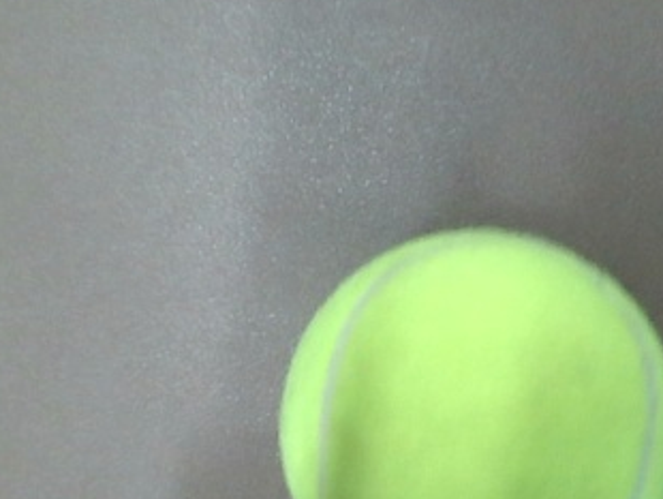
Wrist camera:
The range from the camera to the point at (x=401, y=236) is 16.8 centimeters.
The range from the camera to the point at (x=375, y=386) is 14.1 centimeters.
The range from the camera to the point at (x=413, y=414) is 14.0 centimeters.
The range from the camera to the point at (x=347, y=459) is 14.2 centimeters.
